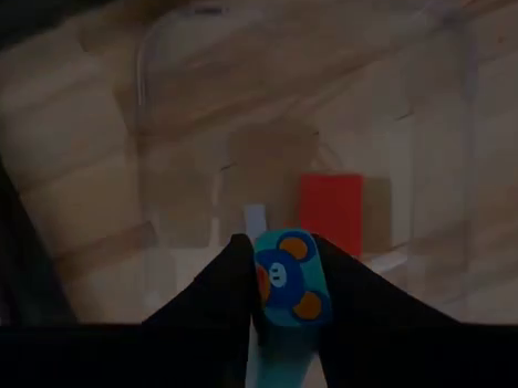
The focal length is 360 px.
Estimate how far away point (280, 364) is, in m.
0.09
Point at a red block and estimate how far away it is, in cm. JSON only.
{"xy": [330, 192], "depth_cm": 15.6}
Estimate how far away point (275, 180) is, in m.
0.16
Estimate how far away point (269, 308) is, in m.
0.08
